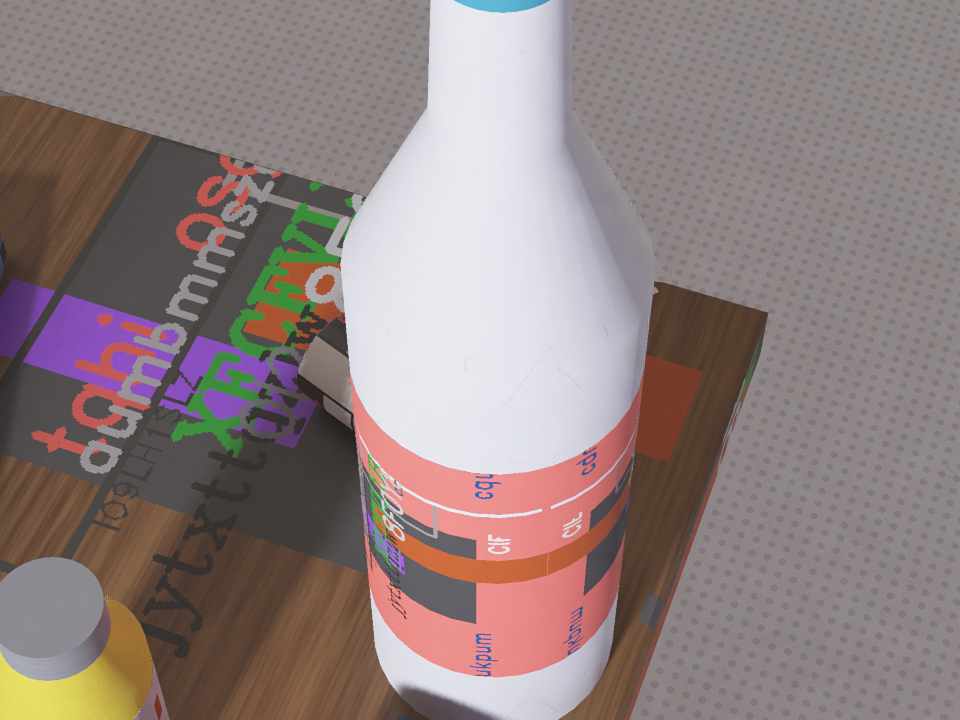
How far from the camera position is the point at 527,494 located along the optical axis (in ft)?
1.639

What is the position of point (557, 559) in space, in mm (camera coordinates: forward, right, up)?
(532, 21, -53)

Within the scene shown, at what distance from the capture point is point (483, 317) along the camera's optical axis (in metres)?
0.451

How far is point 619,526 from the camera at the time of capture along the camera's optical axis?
553 millimetres

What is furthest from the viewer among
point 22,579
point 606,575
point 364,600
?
point 364,600

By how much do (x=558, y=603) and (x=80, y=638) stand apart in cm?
13.0

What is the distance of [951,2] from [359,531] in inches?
44.86

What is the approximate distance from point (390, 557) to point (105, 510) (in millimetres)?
148

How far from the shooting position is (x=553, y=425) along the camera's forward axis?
0.477 metres

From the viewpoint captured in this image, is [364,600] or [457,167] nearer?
[457,167]

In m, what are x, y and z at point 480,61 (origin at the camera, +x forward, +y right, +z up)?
(0.407, 0.000, 0.061)

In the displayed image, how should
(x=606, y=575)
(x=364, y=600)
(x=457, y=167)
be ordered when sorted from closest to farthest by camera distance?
(x=457, y=167) < (x=606, y=575) < (x=364, y=600)

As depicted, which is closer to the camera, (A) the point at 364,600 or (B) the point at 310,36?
(A) the point at 364,600

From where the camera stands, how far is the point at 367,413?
501 millimetres

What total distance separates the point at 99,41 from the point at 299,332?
38.83 inches

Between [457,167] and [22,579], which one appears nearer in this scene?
[457,167]

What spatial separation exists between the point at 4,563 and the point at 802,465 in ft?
2.724

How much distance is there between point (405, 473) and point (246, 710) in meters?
0.148

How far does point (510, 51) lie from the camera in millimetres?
404

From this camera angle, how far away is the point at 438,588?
544 mm

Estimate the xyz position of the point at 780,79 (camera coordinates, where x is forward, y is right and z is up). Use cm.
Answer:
(160.0, 24.0, 22.4)

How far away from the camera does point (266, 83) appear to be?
159.7 cm

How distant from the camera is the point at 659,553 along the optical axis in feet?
2.133
